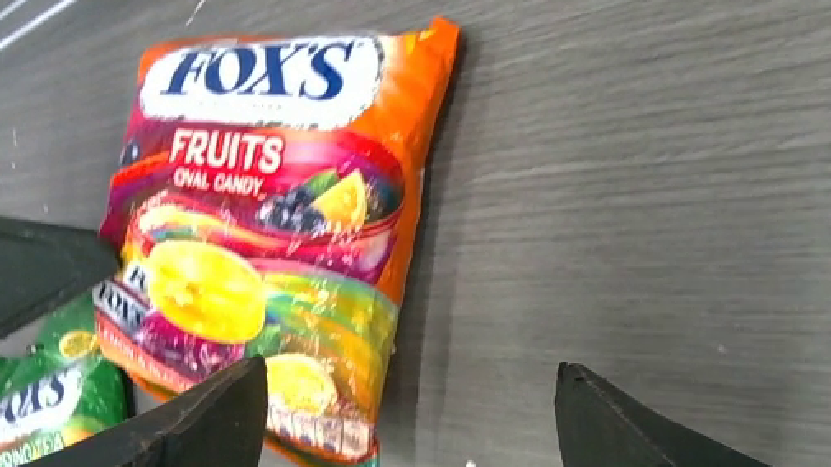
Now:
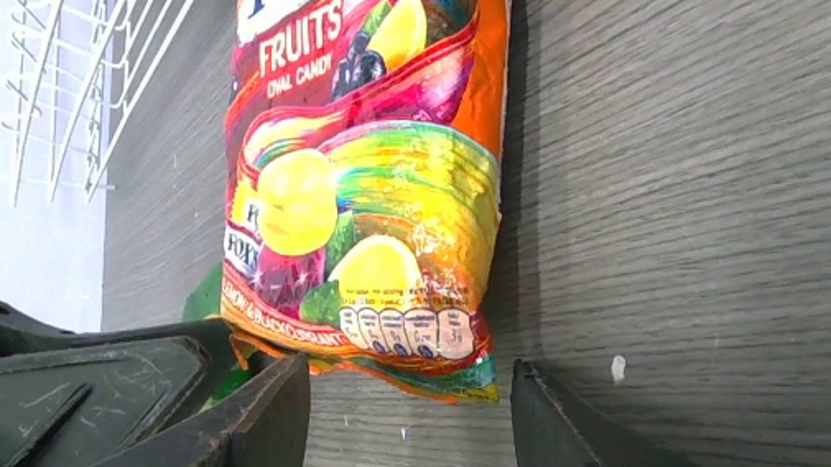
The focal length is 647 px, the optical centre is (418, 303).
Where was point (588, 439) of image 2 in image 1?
on the gripper
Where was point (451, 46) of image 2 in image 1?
[382, 228]
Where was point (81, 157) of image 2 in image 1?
out of view
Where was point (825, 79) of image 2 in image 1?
[617, 331]
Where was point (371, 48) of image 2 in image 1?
[315, 206]
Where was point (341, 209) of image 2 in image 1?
[268, 322]
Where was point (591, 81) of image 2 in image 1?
[473, 264]
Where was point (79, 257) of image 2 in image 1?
out of view
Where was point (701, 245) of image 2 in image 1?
[533, 406]
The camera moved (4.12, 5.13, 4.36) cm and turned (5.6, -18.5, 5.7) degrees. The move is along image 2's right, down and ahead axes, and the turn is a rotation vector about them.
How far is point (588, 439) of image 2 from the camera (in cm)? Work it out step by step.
Same point in image 1: it moves with the camera, so can't triangulate
Estimated depth ~ 9.6 cm
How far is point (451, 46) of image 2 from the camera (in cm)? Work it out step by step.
Same point in image 1: (382, 228)
Lens distortion: small
Corrected for the turn = (382, 228) rotated by (-5.6, 18.5, -5.7) degrees = (590, 284)
Disparity in y = 284 - 46 = 238 px
Pixels from centre = 284 - 303 = -19 px
Depth = (focal length * move down - pixels from centre * move ahead) / disparity = (647 * 5.13 - (-19) * 4.36) / 238 = (3319.11 - (-82.84)) / 238 = 3401.95 / 238 = 14.3 cm
